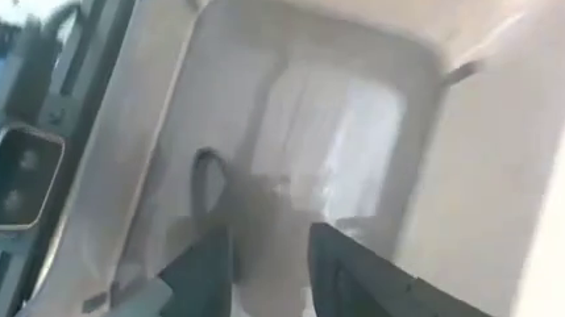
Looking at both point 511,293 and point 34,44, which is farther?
point 511,293

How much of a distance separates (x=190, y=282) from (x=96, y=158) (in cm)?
14.7

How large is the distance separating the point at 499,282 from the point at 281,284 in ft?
0.315

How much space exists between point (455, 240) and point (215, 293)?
6.16 inches

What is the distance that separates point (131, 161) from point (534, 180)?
18.3cm

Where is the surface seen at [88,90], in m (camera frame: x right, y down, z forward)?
(-0.093, -0.033, 0.196)

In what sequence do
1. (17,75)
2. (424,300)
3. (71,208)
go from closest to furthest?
1. (424,300)
2. (17,75)
3. (71,208)

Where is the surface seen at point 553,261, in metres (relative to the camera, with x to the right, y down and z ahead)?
(0.118, 0.045, 0.201)

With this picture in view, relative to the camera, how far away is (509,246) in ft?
0.659

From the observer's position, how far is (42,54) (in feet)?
0.552

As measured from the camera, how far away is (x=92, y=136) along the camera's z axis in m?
0.197

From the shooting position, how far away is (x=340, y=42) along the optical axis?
0.673 feet

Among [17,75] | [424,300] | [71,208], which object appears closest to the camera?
[424,300]

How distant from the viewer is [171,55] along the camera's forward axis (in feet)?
0.659

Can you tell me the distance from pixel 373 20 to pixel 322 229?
134mm

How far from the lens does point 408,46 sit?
20.7cm

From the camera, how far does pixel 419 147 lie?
203mm

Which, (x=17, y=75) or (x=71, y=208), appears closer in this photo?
(x=17, y=75)

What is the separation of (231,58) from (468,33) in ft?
0.356

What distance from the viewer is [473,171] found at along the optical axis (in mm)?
204

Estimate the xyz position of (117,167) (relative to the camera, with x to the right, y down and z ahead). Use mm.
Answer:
(-78, 4, 196)

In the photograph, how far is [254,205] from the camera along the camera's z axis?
0.647 feet

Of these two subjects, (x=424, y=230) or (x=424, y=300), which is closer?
(x=424, y=300)
